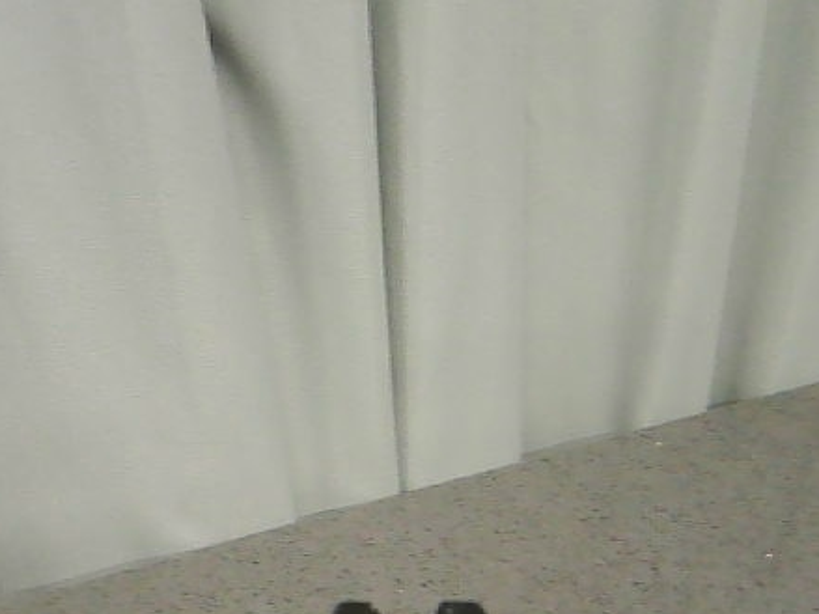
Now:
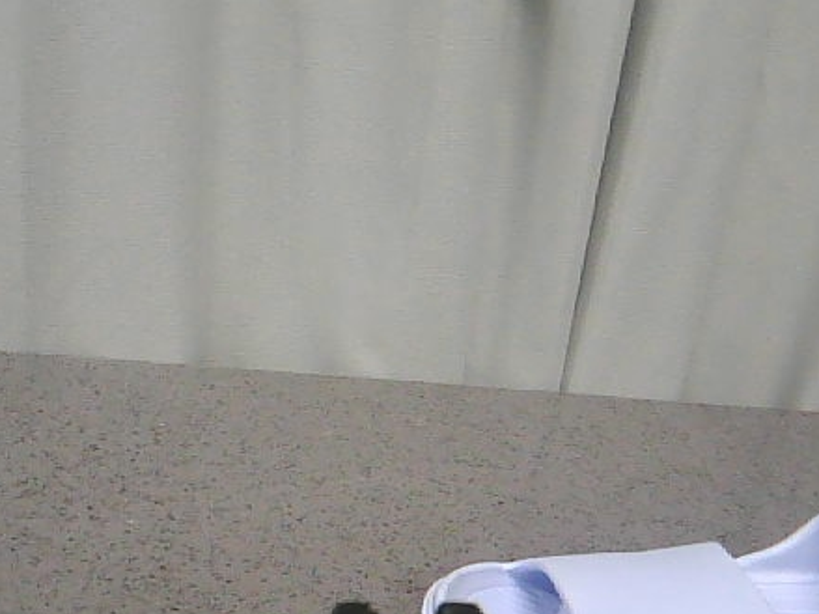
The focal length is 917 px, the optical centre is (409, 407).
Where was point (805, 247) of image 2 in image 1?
[615, 279]
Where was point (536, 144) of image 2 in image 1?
[313, 266]
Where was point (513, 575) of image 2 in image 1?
out of view
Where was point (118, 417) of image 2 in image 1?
out of view
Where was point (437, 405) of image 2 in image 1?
[274, 567]
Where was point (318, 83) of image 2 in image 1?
[32, 270]
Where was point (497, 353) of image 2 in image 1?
[324, 474]
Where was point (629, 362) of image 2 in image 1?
[464, 440]
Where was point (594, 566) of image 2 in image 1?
out of view
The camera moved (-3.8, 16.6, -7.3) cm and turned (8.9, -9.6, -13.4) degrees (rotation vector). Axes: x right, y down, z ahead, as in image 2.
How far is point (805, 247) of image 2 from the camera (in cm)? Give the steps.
In image 1: (615, 279)
Lens distortion: small
With the camera's turn undone = (615, 279) rotated by (-8.9, 9.6, 13.4) degrees = (790, 490)
Parallax in y = 490 − 247 = 243 px
Pixels from centre = 490 − 407 = 83 px
Depth = (focal length × move down − pixels from centre × move ahead) ÷ parallax = (917 × 16.6 − 83 × (-7.3)) ÷ 243 = (15222.2 − (-605.9)) ÷ 243 = 15828.1 ÷ 243 = 65.1 cm
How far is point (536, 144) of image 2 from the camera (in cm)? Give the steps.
In image 1: (313, 266)
Lens distortion: small
With the camera's turn undone = (313, 266) rotated by (-8.9, 9.6, 13.4) degrees = (485, 408)
Parallax in y = 408 − 144 = 264 px
Pixels from centre = 408 − 407 = 1 px
Depth = (focal length × move down − pixels from centre × move ahead) ÷ parallax = (917 × 16.6 − 1 × (-7.3)) ÷ 264 = (15222.2 − (-7.3)) ÷ 264 = 15229.5 ÷ 264 = 57.7 cm
